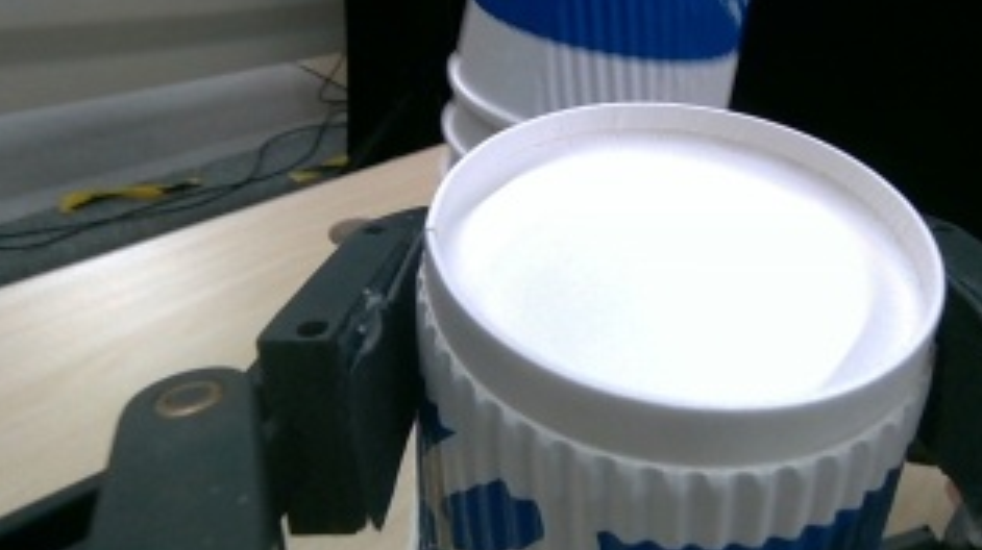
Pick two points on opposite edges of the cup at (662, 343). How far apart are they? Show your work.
True size ≈ 5.3 cm
Opposite edges: (420, 343), (930, 343)
Apparent size = 930 - 420 = 510 px
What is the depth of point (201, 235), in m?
0.53
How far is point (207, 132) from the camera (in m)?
1.91
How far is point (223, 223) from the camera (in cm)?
54.7
